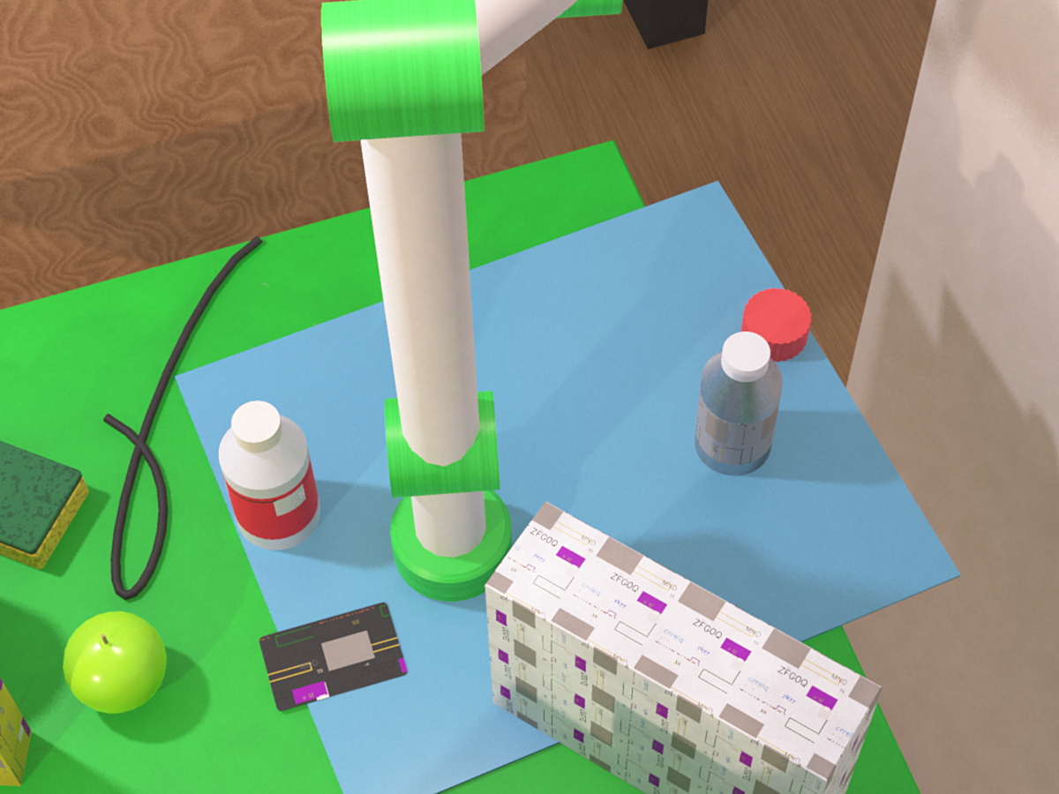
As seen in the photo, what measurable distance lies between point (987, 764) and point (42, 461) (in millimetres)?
1003

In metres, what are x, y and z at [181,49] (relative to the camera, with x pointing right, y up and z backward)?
(-0.285, 0.284, -1.621)

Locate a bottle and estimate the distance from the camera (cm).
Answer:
(738, 406), 127.0 cm

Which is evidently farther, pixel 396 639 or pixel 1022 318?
pixel 1022 318

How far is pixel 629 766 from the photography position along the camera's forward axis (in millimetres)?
1200

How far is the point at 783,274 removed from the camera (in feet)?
8.42

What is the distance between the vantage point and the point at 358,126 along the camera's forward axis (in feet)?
2.75

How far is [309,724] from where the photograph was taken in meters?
1.25

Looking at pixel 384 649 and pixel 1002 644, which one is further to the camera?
pixel 1002 644

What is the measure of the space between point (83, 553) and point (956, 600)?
0.88m

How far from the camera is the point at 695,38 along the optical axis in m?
2.78

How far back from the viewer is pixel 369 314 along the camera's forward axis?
141.3cm

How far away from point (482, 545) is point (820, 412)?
0.26 m

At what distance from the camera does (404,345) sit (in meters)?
1.04

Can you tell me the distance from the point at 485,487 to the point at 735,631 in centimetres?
18.3

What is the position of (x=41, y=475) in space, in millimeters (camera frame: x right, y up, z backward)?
(-325, -53, -1317)

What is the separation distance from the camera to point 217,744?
4.086ft

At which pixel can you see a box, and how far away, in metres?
[664,672], 1.081 metres

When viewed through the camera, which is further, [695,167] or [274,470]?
[695,167]
